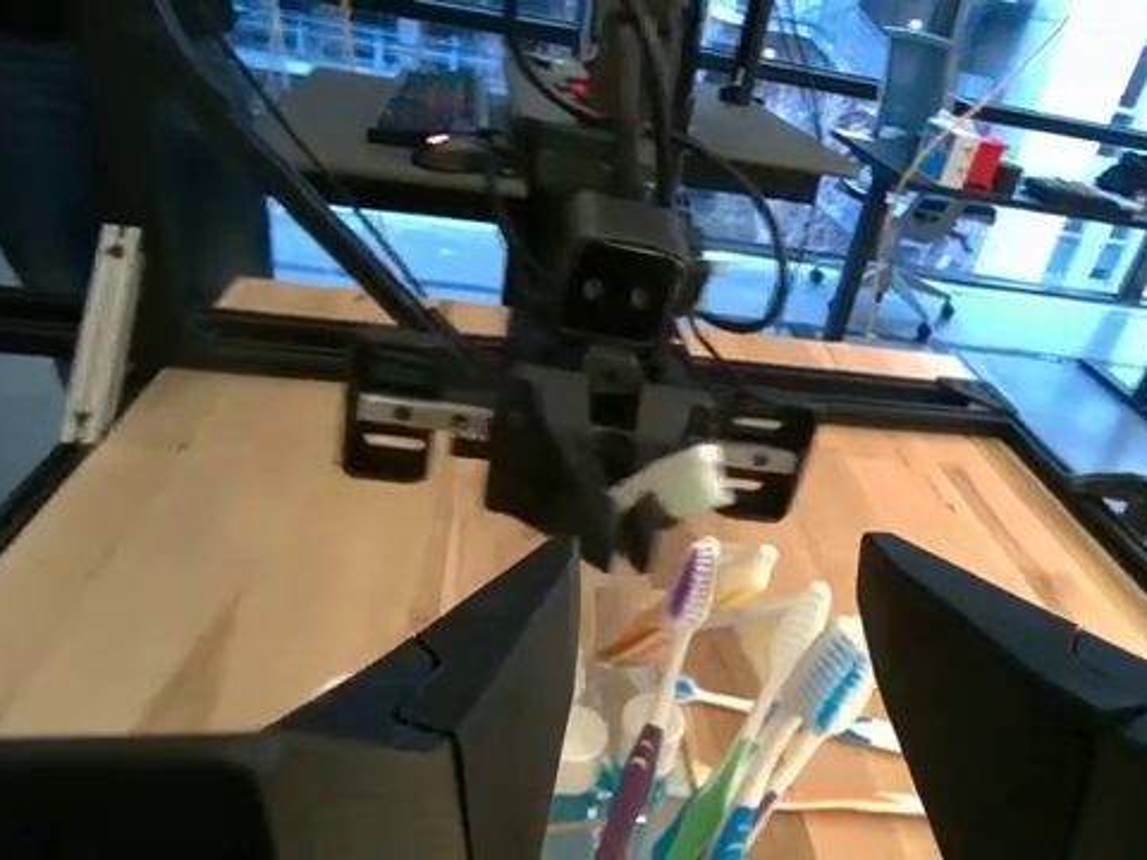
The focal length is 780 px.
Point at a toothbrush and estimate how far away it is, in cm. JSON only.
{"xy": [687, 605], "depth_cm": 25.0}
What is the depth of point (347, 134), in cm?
97.0
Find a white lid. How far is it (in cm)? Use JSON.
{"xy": [581, 760], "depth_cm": 25.9}
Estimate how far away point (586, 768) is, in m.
0.261
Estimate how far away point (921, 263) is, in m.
3.645
